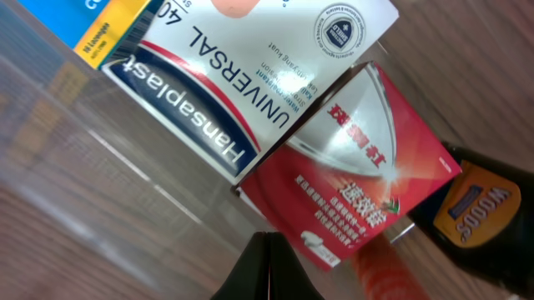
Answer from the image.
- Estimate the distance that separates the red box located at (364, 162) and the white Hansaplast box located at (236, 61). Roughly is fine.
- Roughly 8 cm in a straight line.
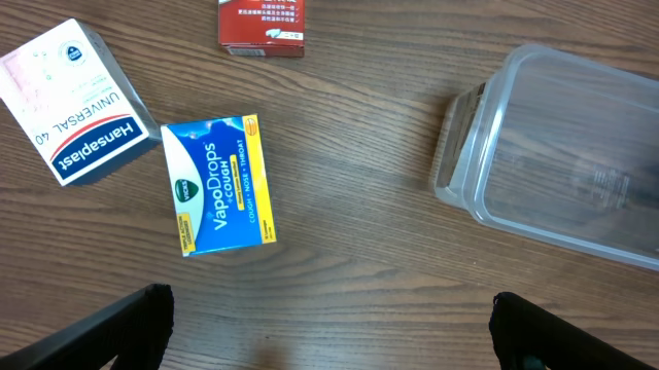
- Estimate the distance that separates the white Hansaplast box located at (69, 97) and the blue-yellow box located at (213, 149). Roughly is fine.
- Roughly 12 cm in a straight line.
